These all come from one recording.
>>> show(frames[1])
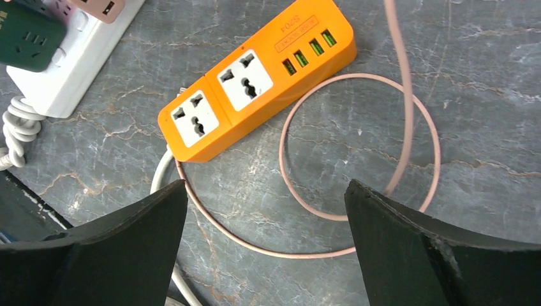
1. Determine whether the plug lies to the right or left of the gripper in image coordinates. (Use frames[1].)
left
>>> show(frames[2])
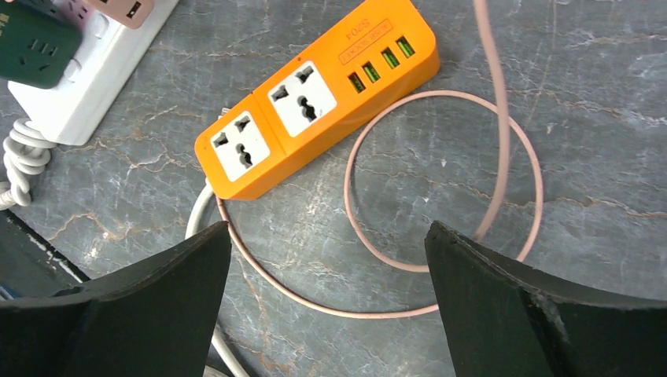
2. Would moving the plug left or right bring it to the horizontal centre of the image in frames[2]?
right
